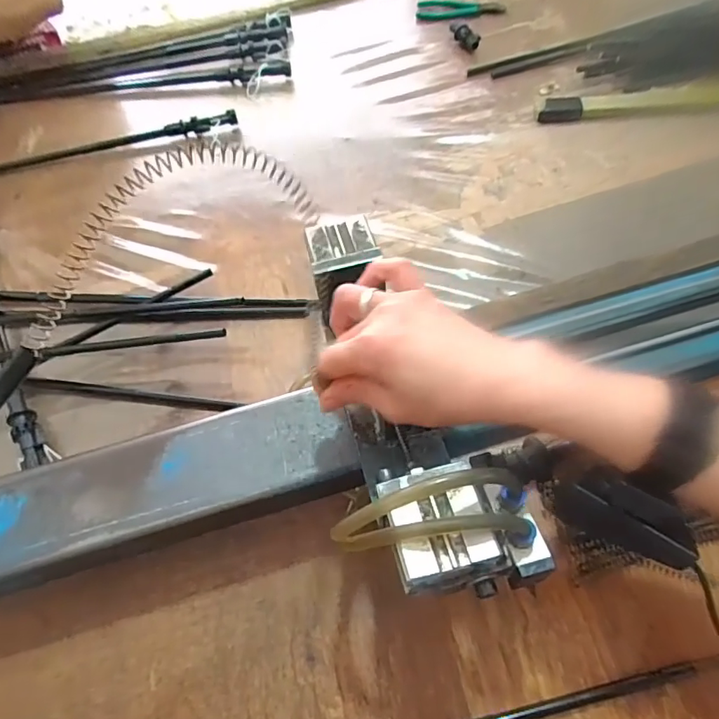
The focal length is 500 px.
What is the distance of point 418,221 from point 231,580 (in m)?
0.441

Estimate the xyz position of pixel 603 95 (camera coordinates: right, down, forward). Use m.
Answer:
(0.341, -0.369, 0.697)

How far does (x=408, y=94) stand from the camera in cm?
76.2

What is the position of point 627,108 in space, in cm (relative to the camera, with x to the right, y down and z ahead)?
(36.4, -34.1, 67.7)

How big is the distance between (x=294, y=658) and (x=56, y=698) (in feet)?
0.570

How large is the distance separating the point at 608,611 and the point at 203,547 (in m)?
0.325

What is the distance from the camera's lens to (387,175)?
672 millimetres

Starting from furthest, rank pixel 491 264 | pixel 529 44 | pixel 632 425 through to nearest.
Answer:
pixel 529 44
pixel 491 264
pixel 632 425

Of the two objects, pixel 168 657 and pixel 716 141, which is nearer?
pixel 168 657

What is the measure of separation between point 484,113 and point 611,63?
202mm

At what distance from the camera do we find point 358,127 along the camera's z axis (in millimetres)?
732

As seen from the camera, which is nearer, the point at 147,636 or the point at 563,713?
the point at 563,713

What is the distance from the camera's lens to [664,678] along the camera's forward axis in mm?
349

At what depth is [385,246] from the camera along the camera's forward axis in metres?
0.589

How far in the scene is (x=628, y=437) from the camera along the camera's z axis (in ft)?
0.828

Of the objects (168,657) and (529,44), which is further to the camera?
(529,44)

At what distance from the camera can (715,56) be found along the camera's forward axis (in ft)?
2.342

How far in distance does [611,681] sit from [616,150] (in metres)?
0.595

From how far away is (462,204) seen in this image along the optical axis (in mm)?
624

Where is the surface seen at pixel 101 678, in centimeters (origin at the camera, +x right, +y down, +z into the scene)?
(-19.3, 23.8, 37.2)

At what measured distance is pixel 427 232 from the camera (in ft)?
1.965

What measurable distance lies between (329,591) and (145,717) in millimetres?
156

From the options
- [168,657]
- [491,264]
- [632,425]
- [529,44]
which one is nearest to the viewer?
[632,425]
